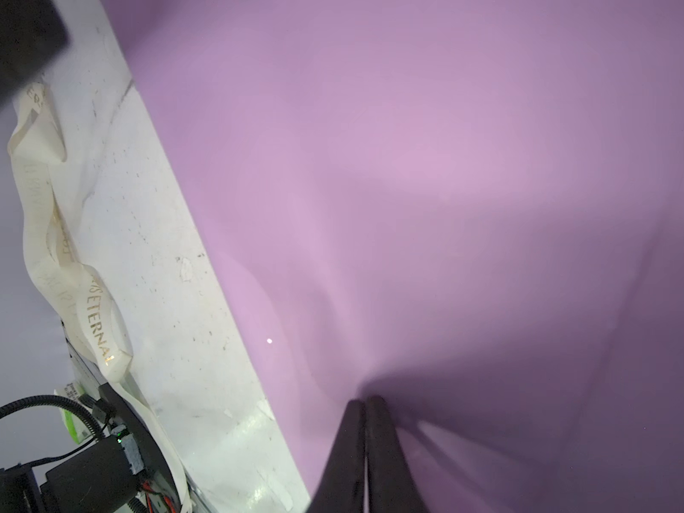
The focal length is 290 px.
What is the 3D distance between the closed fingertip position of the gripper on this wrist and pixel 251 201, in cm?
7.5

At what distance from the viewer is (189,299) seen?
171mm

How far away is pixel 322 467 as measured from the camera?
0.126 meters

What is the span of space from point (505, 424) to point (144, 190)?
8.04 inches

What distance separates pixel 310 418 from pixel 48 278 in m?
0.350

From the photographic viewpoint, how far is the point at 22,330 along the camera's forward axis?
48.1 cm

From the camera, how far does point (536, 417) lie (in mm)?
66

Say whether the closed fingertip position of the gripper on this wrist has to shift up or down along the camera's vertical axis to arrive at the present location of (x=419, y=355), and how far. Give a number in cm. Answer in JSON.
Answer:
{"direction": "up", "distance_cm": 2.1}

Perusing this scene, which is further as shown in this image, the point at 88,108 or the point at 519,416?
the point at 88,108

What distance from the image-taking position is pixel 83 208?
10.87 inches

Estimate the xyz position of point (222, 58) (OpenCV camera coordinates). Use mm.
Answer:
(-35, -56, 88)

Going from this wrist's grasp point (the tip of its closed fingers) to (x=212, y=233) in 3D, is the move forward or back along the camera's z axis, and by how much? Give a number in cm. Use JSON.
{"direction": "forward", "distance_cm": 3.8}

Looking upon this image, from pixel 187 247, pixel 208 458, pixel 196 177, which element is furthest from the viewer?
pixel 208 458

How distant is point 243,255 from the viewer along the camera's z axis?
118 millimetres

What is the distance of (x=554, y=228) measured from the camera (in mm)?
52

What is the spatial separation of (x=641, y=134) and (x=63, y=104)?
0.354 metres

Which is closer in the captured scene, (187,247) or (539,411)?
(539,411)

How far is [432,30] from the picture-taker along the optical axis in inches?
2.05

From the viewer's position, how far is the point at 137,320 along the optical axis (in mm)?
245

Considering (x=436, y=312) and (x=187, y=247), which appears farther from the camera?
(x=187, y=247)

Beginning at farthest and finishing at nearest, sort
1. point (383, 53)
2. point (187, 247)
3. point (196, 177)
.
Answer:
point (187, 247), point (196, 177), point (383, 53)

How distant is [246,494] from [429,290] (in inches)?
7.27

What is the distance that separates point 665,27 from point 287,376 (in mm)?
139

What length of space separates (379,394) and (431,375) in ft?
0.074

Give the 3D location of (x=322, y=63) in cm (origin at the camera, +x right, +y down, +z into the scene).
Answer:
(-0.4, -4.2, 6.7)

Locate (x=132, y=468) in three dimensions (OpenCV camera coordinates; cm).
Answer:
(-19.8, 18.9, 29.6)

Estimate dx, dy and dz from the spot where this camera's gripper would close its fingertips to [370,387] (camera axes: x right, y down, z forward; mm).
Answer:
(3, -7, 2)
